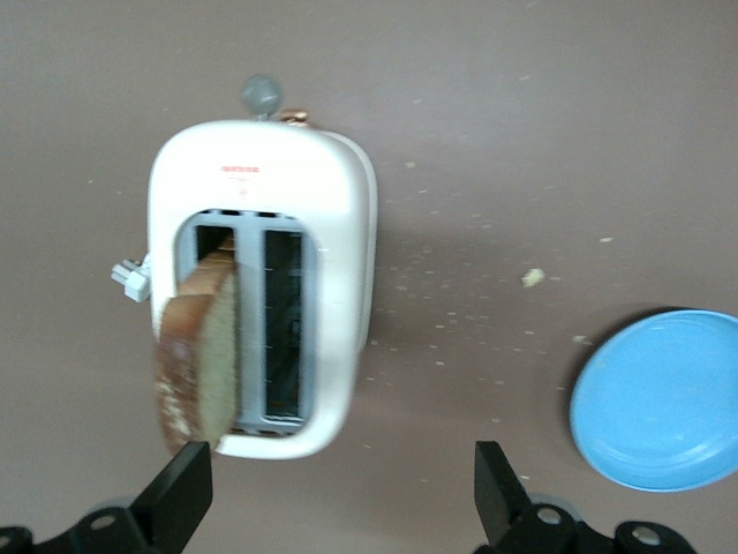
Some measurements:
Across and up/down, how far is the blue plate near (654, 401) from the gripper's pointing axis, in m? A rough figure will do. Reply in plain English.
The in-plane displacement from the gripper axis to the blue plate near (654, 401) amounts to 0.30 m to the right and 0.08 m down.
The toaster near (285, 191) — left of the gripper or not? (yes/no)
yes
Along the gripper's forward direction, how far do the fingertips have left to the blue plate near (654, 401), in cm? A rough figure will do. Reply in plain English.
The gripper's remaining advance to be level with the blue plate near (654, 401) is 28 cm.
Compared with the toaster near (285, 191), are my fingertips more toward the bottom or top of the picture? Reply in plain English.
The fingertips are closer to the bottom edge than the toaster near (285, 191).
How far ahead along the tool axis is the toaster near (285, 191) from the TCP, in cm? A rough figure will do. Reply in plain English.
The toaster near (285, 191) lies ahead of the gripper tips, along the gripper axis, by 10 cm.
